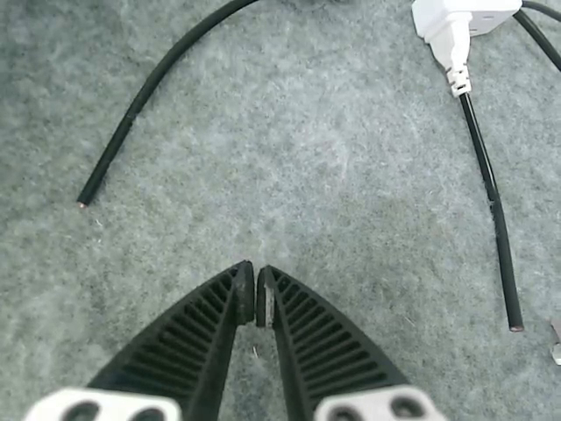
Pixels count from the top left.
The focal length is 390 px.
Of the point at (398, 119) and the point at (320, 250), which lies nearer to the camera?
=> the point at (320, 250)
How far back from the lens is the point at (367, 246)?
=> about 6.9 in
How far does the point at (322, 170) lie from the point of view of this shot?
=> about 7.0 in
